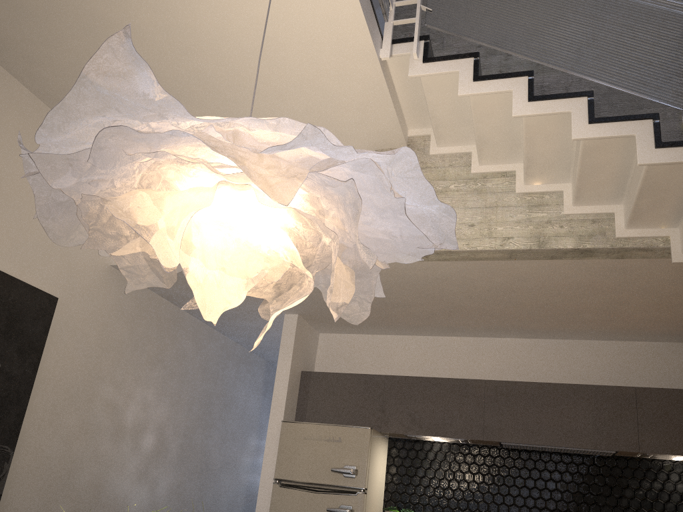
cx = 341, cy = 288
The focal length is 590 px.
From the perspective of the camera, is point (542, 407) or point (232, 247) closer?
point (232, 247)

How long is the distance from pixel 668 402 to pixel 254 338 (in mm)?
4154

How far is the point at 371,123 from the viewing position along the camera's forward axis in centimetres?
405

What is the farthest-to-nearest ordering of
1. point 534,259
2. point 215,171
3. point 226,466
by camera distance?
point 226,466, point 534,259, point 215,171

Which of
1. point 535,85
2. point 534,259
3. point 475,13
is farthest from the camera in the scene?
point 535,85

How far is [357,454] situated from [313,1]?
136 inches

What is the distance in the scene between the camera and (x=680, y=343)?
205 inches

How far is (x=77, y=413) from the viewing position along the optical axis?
15.0 feet

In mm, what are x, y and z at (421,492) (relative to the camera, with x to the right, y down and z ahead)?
(724, 1852, 5362)

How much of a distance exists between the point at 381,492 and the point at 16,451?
2986 millimetres

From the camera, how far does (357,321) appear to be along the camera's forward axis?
1.87 m

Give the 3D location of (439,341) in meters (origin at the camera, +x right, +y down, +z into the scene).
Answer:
(0.96, 0.52, 5.83)

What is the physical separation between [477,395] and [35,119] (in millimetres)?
4112

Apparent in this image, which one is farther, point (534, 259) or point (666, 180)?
point (534, 259)

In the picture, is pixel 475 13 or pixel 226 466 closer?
pixel 475 13

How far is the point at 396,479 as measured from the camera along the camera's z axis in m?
5.46

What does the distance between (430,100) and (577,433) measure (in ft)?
9.75

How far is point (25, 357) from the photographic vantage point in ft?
13.3

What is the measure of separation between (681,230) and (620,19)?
1240 mm

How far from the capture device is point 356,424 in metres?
5.40

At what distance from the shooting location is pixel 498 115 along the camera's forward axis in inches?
138

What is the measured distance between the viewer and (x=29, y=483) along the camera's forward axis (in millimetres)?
4136

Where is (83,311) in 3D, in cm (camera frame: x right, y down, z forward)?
(-203, 18, 463)
